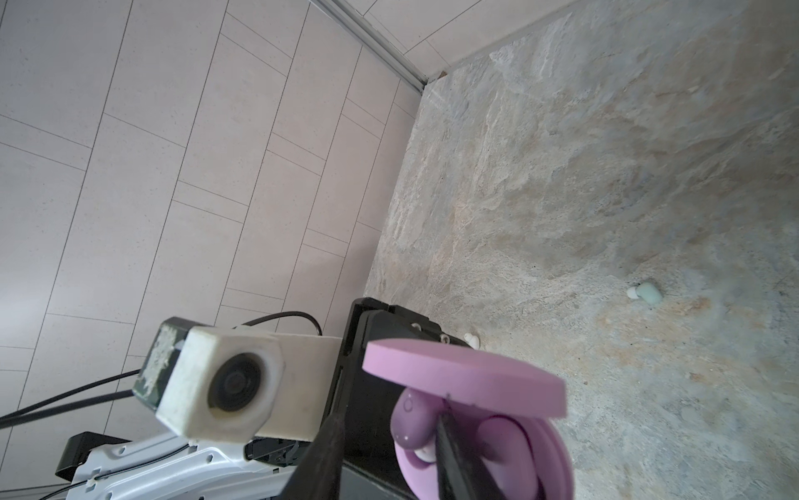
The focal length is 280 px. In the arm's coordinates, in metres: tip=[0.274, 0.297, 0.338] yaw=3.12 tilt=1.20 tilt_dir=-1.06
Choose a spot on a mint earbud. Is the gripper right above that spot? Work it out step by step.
Mint earbud: pixel (646, 292)
Going straight down, the gripper lands at: (390, 430)
Offset right in the image: about 0.044 m
Offset up in the image: about 0.111 m
Image right, in the arm's axes = (cos(yaw), sin(yaw)) = (cos(3.12), sin(3.12)) = (-1.000, 0.022)
Image up, in the arm's axes = (-sin(yaw), cos(yaw)) = (-0.022, -1.000)
Move = offset right * image right + offset up * image up = 0.044 * (-1.000, 0.022) + 0.111 * (-0.022, -1.000) = (-0.046, -0.110) m
New position = tip + move = (0.274, 0.297) + (-0.046, -0.110) = (0.228, 0.187) m
Length of the move = sqrt((-0.046)^2 + (-0.110)^2) = 0.119 m
Lined up (within 0.02 m)? 0.119 >= 0.02, so no
